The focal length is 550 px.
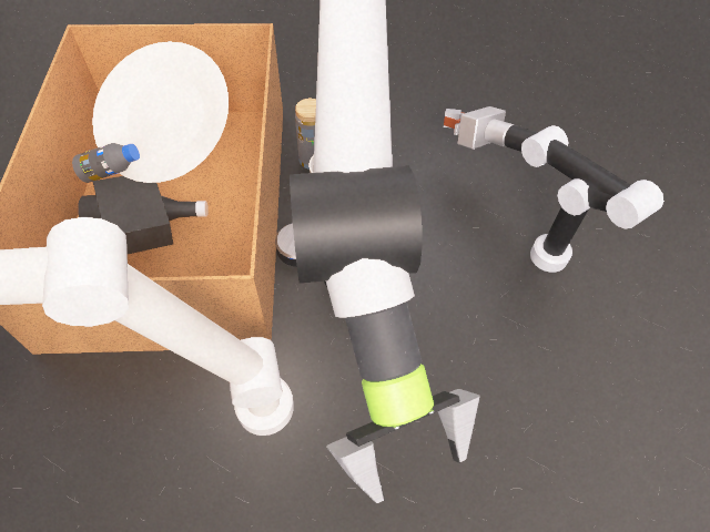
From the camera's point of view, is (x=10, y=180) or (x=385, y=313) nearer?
(x=385, y=313)

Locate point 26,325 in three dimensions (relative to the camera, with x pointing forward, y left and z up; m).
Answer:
(0.852, 0.505, -0.091)

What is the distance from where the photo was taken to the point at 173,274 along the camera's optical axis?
102.5 centimetres

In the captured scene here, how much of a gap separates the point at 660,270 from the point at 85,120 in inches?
46.42

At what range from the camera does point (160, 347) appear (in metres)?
0.933

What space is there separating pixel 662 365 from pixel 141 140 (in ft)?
3.296

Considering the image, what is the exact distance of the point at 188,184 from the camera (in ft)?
3.767

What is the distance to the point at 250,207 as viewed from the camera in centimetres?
111.6

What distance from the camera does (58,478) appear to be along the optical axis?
0.825 m

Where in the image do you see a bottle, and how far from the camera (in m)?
[104, 161], 0.944 m

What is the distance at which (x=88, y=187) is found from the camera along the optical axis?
1.139 meters

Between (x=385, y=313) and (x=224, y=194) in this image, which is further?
(x=224, y=194)

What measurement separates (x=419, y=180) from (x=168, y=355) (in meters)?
0.607

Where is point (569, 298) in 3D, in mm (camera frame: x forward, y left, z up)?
(1013, -392, -60)

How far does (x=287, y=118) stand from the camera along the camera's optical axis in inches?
49.99

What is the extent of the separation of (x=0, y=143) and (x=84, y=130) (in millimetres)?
230

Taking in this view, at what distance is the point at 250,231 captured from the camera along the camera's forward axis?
108.4 cm

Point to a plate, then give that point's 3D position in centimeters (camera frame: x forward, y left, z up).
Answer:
[162,110], at (102.5, 35.6, 28.8)

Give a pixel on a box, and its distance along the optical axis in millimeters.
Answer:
(134, 212), 948 millimeters

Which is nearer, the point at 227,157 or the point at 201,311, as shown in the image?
the point at 201,311
